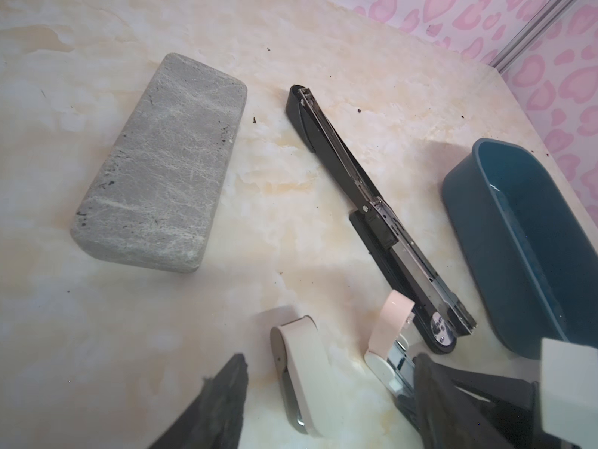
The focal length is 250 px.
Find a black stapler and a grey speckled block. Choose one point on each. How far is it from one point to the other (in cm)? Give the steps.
Black stapler: pixel (443, 320), depth ~ 24.0 cm
Grey speckled block: pixel (147, 209), depth ~ 15.0 cm
Gap in the image plane ~ 23.8 cm
Depth gap = 24.0 - 15.0 = 9.0 cm
Straight-line distance = sqrt(gap in the image plane**2 + depth gap**2) = sqrt(23.8**2 + 9.0**2) = 25.4 cm
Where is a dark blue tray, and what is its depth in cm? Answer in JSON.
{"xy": [501, 217], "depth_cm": 25.6}
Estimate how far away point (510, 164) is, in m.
0.36
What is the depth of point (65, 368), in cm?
13.4
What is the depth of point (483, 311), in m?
0.28
